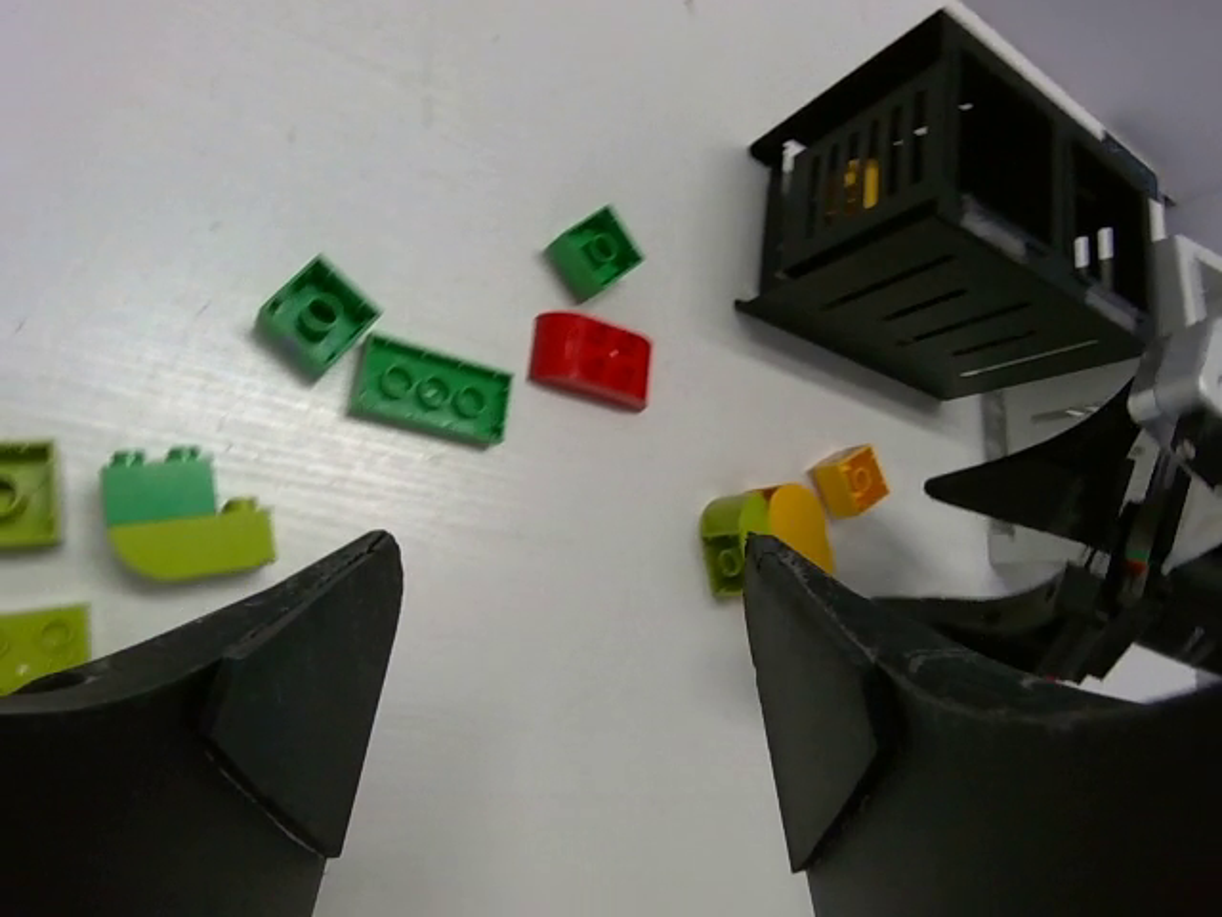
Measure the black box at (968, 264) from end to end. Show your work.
Physical span ≈ 21.8 cm
Edges: (791, 117), (1089, 365)
Span in pixels = √((1089 - 791)² + (365 - 117)²) = 388 px
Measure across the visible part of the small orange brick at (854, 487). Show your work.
Physical span ≈ 3.7 cm
Edges: (836, 452), (865, 509)
Span in pixels = √((865 - 836)² + (509 - 452)²) = 64 px
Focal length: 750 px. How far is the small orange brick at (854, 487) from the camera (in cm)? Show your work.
Depth = focal length × physical span / span in pixels = 750 × 3.7 / 64 = 43.4 cm
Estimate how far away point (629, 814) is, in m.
0.342
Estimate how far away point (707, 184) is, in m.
0.423
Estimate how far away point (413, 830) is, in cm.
29.3
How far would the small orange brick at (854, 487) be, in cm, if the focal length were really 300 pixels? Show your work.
Depth = focal length × physical span / span in pixels = 300 × 3.7 / 64 = 17.3 cm
